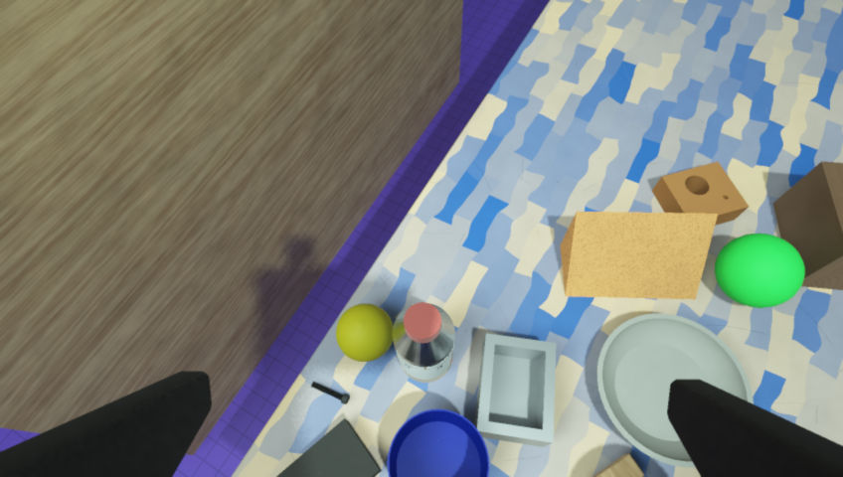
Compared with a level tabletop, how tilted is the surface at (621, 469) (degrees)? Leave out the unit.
0
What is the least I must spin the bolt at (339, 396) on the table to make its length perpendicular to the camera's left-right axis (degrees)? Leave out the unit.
63
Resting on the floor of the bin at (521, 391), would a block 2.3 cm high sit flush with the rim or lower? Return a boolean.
true
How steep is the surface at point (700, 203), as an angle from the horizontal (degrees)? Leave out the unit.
0
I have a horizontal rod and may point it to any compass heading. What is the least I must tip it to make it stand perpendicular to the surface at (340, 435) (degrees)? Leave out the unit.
80
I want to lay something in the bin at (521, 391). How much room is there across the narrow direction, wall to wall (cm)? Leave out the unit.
4.6
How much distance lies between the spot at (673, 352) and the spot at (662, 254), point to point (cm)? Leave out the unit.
9.6
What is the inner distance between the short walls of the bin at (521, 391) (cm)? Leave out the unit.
6.7
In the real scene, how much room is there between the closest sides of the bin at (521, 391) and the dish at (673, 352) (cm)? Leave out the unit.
4.2
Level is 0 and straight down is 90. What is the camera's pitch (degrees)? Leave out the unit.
63
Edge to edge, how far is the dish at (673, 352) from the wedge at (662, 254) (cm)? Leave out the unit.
3.4
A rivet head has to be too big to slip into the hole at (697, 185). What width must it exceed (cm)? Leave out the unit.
2.5
